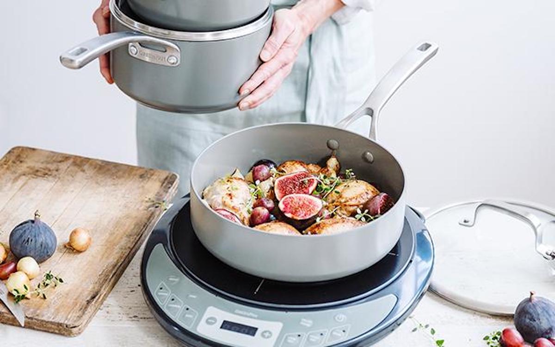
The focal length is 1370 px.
the fresh fig seen at (33, 239) real width = 0.05 metres
sensor-to-fresh fig seen at (33, 239) distance = 1.52 metres
real length of the pan rim seen at (300, 235) = 0.23 metres
the halved fig seen at (294, 184) maximum length = 0.05 metres
depth to the thyme sprig seen at (39, 288) = 1.49 metres
